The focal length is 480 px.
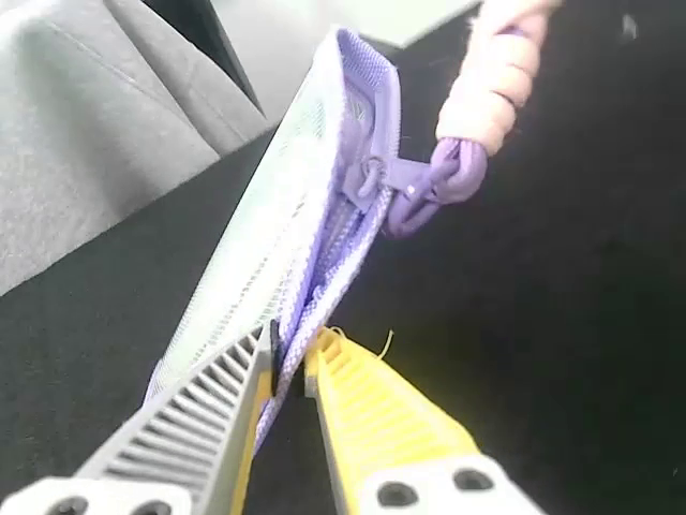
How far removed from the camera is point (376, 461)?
0.09 metres

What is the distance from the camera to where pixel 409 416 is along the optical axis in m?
0.10

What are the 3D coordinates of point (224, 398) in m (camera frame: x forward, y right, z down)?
(0.100, -0.024, 0.029)

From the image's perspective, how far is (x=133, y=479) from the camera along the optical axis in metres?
0.08

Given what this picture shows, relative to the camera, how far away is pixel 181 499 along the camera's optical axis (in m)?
0.07

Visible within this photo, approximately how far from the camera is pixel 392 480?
0.07 metres

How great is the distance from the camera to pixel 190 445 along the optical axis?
87 mm

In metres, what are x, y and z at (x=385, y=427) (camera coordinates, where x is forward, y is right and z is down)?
(0.093, 0.008, 0.033)

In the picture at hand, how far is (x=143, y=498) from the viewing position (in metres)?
0.07

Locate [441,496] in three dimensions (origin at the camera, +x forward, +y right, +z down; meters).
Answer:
(0.072, 0.015, 0.035)

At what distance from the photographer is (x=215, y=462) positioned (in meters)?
0.08

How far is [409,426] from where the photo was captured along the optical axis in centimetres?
9.3
